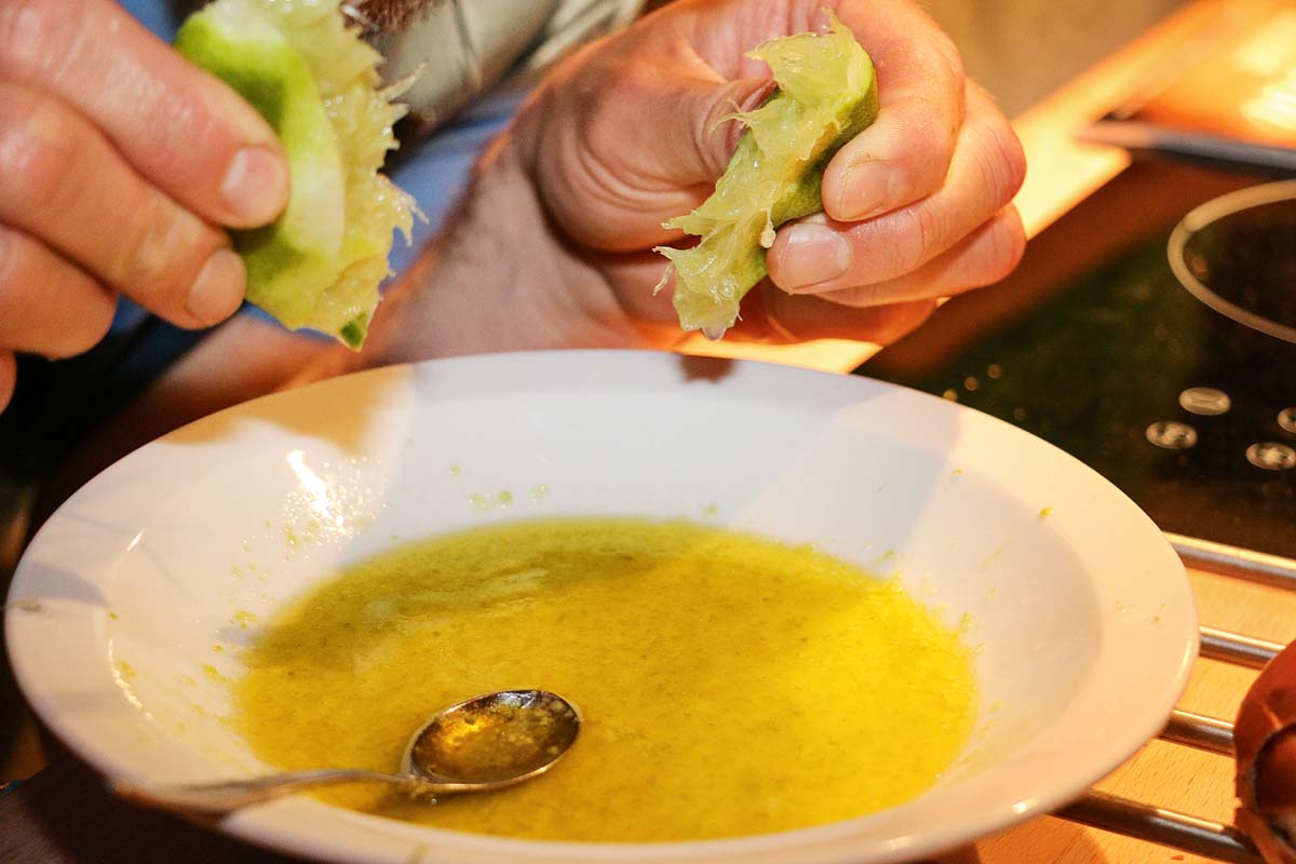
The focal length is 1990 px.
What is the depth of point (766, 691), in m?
0.41
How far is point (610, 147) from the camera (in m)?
0.55
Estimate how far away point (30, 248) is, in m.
0.37
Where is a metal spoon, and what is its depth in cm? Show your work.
Location: (426, 765)
Opposite edges: (122, 796), (577, 726)
Apparent size = √((577 − 122)² + (796 − 726)²) = 460 px
True size ≈ 9.0 cm
Depth = focal length × true size / apparent size = 1990 × 9.0 / 460 = 38.9 cm
